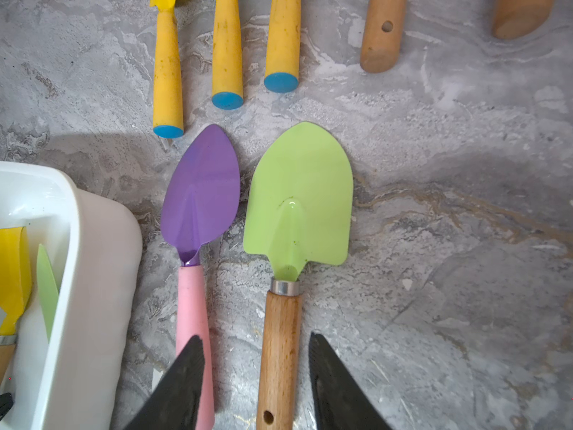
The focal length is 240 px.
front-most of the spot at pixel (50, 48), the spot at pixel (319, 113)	the spot at pixel (319, 113)
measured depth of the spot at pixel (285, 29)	0.170 metres
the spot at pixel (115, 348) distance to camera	0.172 metres
